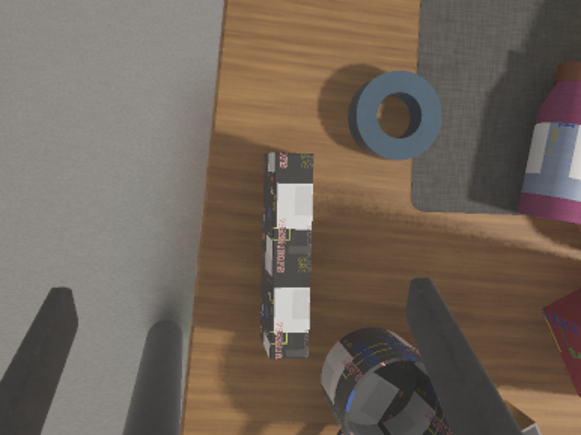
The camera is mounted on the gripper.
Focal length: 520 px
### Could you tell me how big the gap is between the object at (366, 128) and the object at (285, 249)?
4.1 centimeters

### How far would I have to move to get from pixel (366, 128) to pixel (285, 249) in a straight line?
10.2 centimeters

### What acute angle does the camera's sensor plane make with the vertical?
77°

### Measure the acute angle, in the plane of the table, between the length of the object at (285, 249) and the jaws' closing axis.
87°

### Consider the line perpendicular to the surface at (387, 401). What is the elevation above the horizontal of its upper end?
90°

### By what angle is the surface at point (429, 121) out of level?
2°

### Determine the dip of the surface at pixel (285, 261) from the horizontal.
0°

